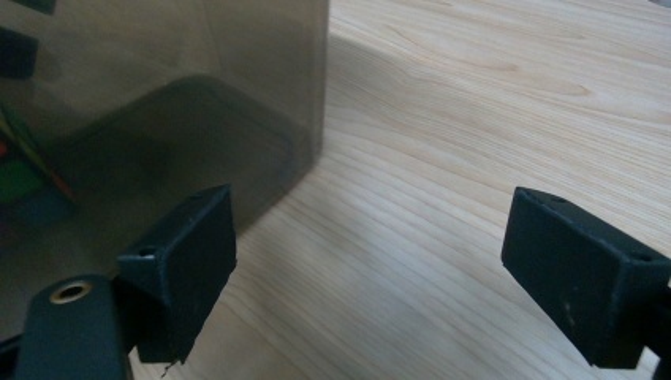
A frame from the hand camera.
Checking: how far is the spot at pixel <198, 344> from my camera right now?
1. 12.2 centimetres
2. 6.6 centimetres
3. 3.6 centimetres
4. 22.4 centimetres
1. 12.2 centimetres
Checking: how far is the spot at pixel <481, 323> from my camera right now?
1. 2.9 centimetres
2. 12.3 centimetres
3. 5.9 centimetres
2. 12.3 centimetres
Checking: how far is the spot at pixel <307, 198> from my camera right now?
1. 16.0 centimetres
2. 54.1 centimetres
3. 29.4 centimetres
1. 16.0 centimetres
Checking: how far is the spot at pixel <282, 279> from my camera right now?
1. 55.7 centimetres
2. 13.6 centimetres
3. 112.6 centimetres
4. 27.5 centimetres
2. 13.6 centimetres
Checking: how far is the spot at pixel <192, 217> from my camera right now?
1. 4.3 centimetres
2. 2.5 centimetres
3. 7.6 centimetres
3. 7.6 centimetres
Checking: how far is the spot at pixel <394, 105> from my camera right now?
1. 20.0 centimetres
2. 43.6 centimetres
1. 20.0 centimetres
